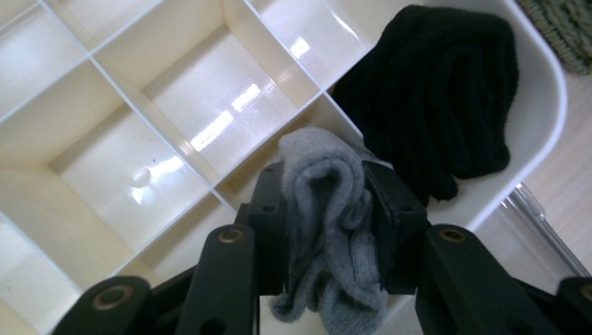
[request] Need depth of the black sock seen at 436,91 from the camera. Tell me briefly.
[reply] Estimated at 10.3cm.
[request] Need depth of pixel 50,215 from the camera. Tell me briefly.
[reply] Estimated at 12.1cm.
[request] Need depth of pixel 404,203 from the camera. Tell me briefly.
[reply] Estimated at 7.5cm.
[request] Need depth of pixel 370,210 from the camera. Tell me briefly.
[reply] Estimated at 8.3cm.
[request] Need depth of pixel 567,177 from the camera. Tell me briefly.
[reply] Estimated at 19.3cm.
[request] Need depth of pixel 208,112 from the camera. Tell me briefly.
[reply] Estimated at 15.7cm.
[request] Quick one: depth of pixel 320,115? Answer in a sentence.
[reply] I'd estimate 13.5cm.
